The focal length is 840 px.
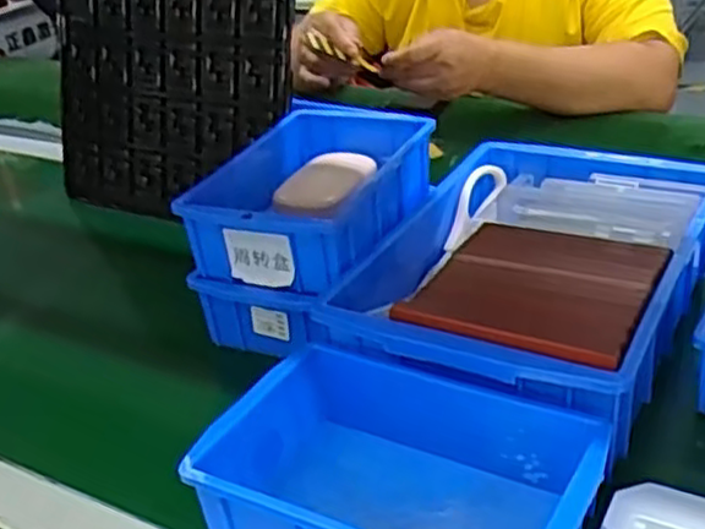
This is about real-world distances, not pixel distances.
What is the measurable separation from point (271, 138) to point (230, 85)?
5.53 inches

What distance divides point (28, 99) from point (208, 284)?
1.25 metres

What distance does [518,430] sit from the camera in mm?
488

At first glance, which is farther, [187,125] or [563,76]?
[563,76]

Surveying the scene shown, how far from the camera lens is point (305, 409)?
543 mm

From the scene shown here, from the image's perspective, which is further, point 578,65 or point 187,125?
point 578,65

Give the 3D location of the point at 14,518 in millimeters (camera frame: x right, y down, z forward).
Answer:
(-208, 156, 517)

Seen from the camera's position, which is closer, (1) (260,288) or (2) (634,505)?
(2) (634,505)

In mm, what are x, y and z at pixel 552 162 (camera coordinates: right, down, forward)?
(172, -88, 726)

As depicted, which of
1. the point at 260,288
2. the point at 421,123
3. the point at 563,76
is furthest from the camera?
the point at 563,76

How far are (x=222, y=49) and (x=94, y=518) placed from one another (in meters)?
0.51

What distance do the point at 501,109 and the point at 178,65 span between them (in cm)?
41.4

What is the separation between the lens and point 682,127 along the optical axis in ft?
3.12

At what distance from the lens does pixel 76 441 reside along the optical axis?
80.9 cm

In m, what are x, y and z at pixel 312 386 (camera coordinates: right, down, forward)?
(-0.026, 0.078, 0.541)

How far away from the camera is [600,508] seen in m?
0.46

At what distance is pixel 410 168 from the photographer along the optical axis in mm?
696

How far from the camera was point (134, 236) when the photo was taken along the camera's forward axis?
956mm

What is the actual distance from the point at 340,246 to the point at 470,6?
750 millimetres

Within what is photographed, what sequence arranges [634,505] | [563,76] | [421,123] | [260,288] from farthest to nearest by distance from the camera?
[563,76] → [421,123] → [260,288] → [634,505]

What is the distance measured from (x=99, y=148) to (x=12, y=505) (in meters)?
0.52

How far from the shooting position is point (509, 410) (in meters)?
0.48

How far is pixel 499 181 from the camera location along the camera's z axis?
74.2 cm
